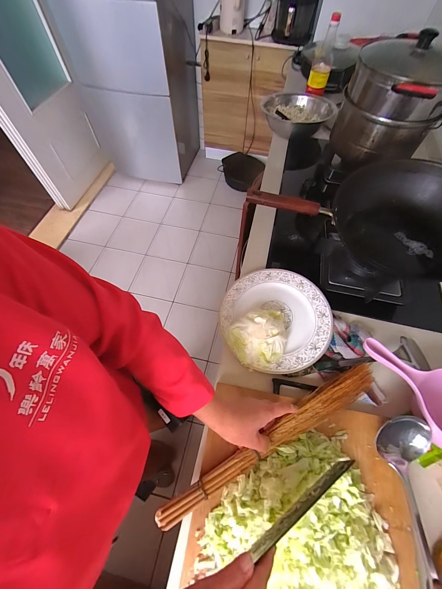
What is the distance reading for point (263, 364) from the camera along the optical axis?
1.621ft

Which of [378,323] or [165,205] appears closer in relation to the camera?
[378,323]

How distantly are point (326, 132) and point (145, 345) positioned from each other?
1.070m

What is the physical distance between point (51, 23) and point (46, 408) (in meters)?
2.209

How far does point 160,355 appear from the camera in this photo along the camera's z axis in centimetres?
31.6

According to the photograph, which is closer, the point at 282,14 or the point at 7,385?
the point at 7,385

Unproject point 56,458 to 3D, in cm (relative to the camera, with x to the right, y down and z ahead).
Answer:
(-12.9, 12.9, 18.7)

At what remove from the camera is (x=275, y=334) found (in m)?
0.479

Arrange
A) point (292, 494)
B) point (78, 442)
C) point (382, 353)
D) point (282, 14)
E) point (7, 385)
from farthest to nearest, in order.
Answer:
point (282, 14) → point (382, 353) → point (292, 494) → point (78, 442) → point (7, 385)

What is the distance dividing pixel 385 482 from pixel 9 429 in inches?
20.96

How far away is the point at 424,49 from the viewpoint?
1.890 feet

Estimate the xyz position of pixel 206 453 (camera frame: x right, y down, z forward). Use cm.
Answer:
(-2.5, 28.0, 42.0)

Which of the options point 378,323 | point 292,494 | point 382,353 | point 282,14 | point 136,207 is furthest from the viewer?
point 136,207

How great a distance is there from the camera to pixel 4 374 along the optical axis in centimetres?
16.7

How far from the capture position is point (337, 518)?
36.0 centimetres

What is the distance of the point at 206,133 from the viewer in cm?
212.7

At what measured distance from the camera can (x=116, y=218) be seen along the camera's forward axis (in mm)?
1872

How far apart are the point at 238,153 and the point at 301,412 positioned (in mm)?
2201

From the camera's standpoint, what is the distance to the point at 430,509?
1.338 feet

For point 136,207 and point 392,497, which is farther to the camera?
point 136,207

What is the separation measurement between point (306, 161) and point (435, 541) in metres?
1.110

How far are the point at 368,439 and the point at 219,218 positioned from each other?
1684 mm

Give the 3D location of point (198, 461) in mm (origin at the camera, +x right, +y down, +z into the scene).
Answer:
(-39, 291, 414)
